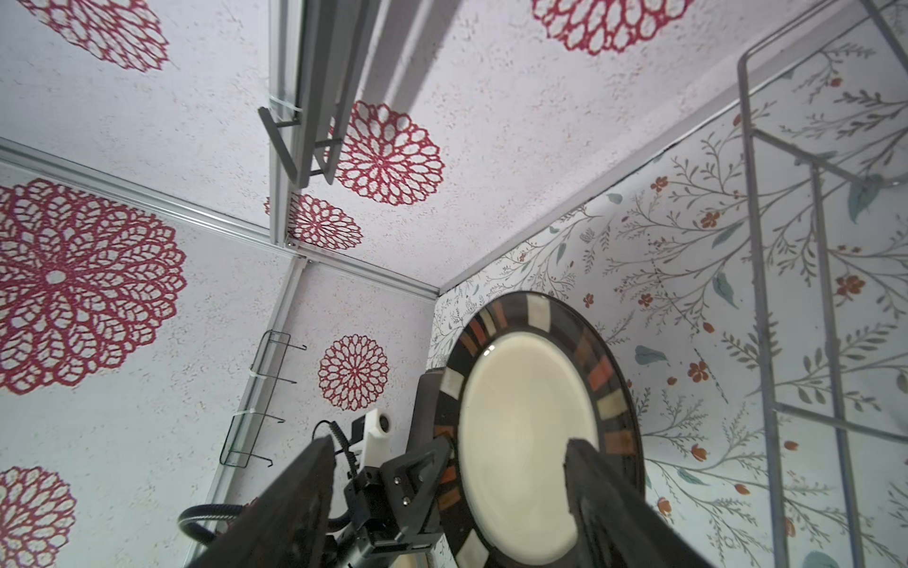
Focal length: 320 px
**Question:** How far does the plate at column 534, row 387 sit from the gripper fingertips? In inches, please. Format: JSON
**Answer:** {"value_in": 7.9}

